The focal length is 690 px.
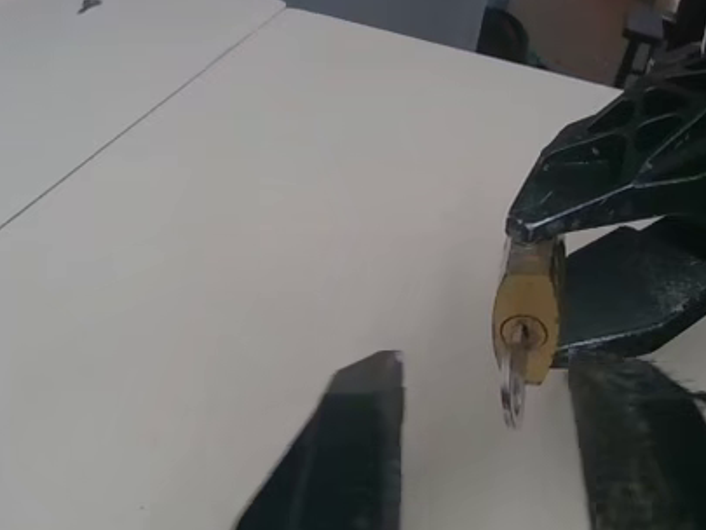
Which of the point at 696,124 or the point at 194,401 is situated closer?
the point at 696,124

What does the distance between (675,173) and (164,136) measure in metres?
0.344

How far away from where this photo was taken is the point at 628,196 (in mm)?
103

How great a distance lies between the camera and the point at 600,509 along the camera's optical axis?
7.5 centimetres

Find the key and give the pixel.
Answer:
(515, 396)

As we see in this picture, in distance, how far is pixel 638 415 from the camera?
7.4cm

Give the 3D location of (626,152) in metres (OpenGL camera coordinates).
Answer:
(0.043, 0.018, -0.106)

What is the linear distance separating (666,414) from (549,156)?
4.9 cm

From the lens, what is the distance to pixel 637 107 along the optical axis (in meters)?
0.113

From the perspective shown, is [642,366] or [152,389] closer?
[642,366]

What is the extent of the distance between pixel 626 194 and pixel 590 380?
0.034 meters

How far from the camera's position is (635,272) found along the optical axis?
0.145 metres

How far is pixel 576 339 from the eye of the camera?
13.0 centimetres

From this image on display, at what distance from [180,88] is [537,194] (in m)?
0.394

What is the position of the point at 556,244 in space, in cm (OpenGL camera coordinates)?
(3.3, 0.3, -10.9)

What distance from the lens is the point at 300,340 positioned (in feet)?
0.956

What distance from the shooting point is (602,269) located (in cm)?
14.8

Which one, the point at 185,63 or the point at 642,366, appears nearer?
the point at 642,366
